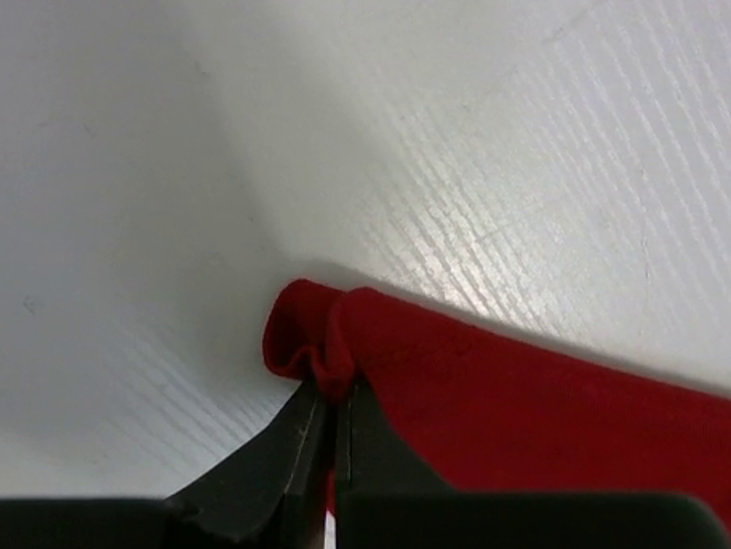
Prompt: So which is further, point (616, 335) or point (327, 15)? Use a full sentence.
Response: In terms of distance to the camera, between point (616, 335) and point (327, 15) the larger belongs to point (616, 335).

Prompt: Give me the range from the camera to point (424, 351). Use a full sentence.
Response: The depth of point (424, 351) is 0.144m.

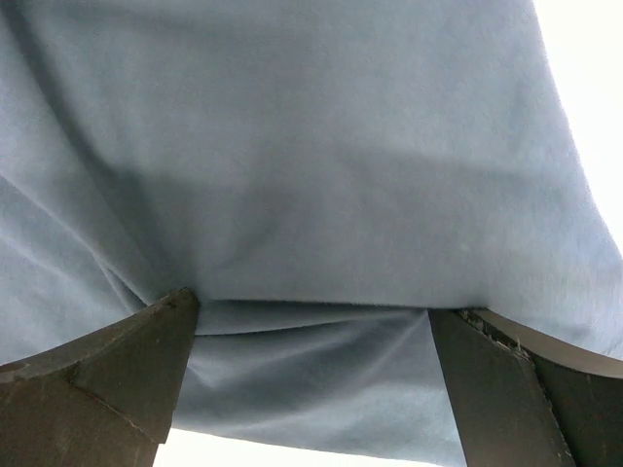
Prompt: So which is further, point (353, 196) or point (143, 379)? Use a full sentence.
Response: In terms of distance to the camera, between point (353, 196) and point (143, 379) the larger belongs to point (353, 196).

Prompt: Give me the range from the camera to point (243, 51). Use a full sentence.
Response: The depth of point (243, 51) is 0.117m.

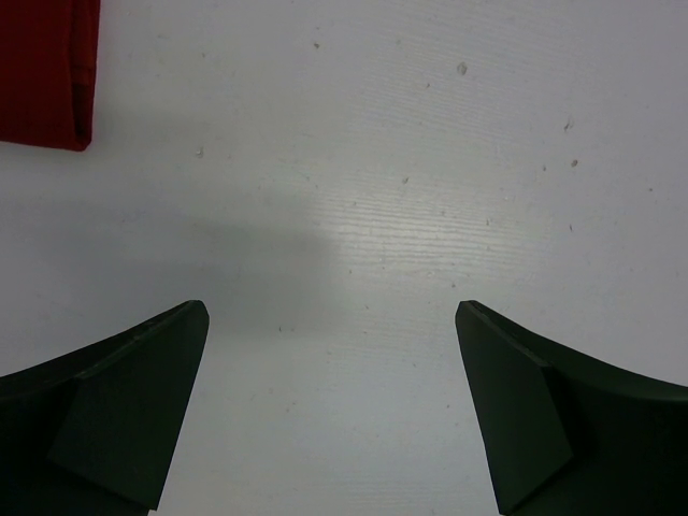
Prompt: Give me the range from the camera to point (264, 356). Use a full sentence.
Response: The depth of point (264, 356) is 0.280m.

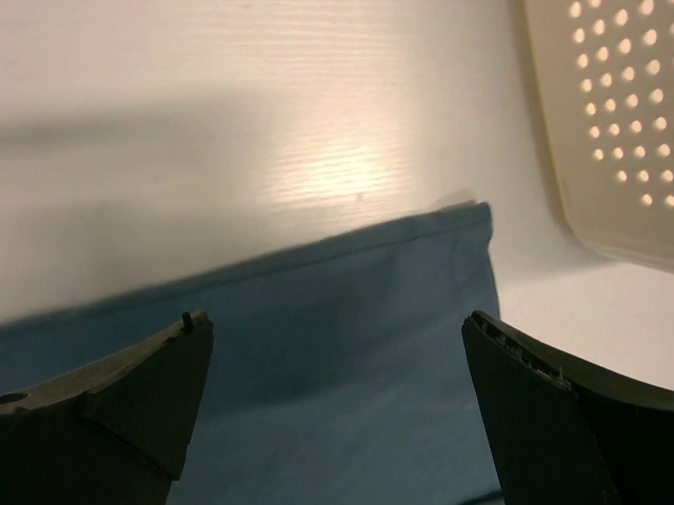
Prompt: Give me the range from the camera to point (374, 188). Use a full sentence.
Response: The depth of point (374, 188) is 0.201m.

